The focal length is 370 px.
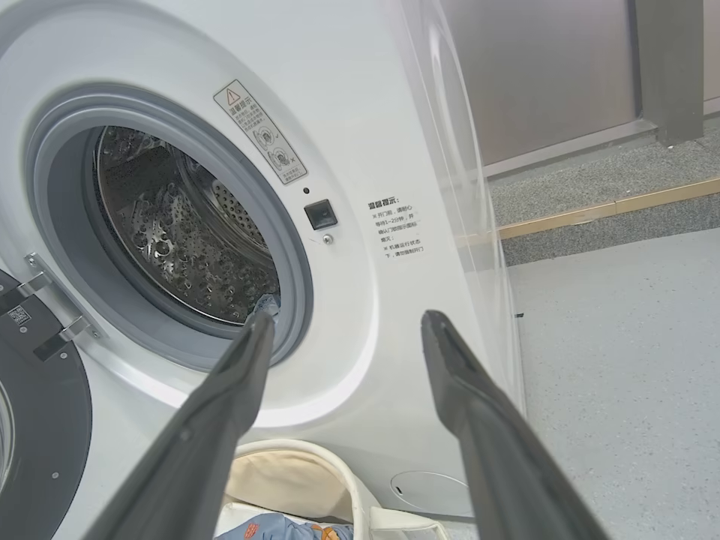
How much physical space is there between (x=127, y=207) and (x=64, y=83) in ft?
0.948

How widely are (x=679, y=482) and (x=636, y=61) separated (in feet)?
3.108

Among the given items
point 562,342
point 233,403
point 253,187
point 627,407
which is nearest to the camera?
point 233,403

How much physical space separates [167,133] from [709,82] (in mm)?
1204

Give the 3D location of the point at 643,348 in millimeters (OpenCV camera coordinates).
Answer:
(481, 133, 629)

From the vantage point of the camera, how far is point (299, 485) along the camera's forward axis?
0.483 m

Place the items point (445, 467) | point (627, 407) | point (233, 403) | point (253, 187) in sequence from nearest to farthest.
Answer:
point (233, 403) < point (253, 187) < point (445, 467) < point (627, 407)

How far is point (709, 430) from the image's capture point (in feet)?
1.611

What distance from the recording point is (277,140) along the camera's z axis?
0.905 feet

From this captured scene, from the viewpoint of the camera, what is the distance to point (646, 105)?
95.7cm

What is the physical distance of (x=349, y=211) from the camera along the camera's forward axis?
0.293m

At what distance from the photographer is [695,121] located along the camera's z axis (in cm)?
87.6

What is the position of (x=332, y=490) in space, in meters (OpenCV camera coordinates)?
(-0.034, 0.277, 0.461)

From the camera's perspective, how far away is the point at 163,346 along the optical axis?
0.472 metres

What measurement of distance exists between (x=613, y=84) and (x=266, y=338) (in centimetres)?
118.9

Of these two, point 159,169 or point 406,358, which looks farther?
point 159,169

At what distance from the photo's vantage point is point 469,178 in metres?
0.407

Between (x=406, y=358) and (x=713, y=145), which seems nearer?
(x=406, y=358)

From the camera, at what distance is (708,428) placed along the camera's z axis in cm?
49.3

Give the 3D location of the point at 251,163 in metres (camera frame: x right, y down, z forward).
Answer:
(-0.087, -0.085, 0.294)

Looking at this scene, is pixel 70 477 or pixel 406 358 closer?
pixel 406 358

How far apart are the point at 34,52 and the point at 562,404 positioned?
77.5 centimetres

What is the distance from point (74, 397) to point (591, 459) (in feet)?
2.307
